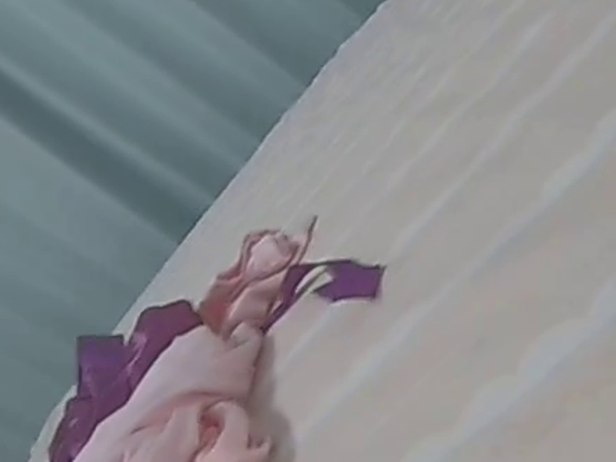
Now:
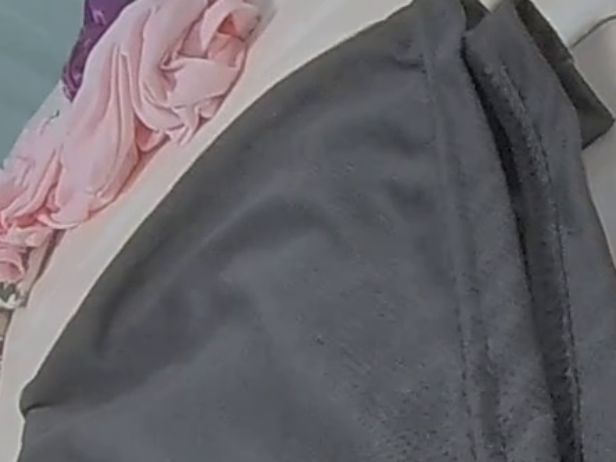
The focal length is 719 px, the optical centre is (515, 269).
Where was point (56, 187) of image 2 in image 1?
out of view
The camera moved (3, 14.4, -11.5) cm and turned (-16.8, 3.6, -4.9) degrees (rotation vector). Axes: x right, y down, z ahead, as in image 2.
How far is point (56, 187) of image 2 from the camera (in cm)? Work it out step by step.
Match in image 1: out of view, so can't triangulate
Depth by eye ≈ 56.8 cm
